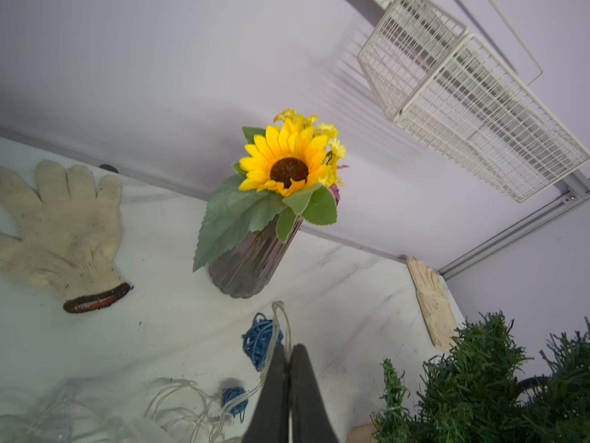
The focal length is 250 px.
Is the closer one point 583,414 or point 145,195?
point 583,414

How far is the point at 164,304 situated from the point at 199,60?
1.019 feet

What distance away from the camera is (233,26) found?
31.1cm

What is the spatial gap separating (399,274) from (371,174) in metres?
0.302

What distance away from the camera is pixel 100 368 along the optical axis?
262mm

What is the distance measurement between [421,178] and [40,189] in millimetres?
648

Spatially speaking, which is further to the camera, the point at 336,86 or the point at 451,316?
the point at 451,316

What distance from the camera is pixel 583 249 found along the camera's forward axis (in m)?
0.597

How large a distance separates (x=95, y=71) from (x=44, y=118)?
11.9cm

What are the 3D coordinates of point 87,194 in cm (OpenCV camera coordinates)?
(-29.4, -3.6, 35.0)

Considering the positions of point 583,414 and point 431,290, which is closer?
point 583,414

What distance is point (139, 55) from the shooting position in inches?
12.69

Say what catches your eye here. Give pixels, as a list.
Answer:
- blue ball (261, 341)

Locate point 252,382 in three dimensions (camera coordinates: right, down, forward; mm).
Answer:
(-56, 200, 333)

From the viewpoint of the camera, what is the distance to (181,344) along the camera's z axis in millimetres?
314

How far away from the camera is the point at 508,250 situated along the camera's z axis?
28.55 inches

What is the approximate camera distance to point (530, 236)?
68.9 cm

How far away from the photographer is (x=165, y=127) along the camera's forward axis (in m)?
0.395
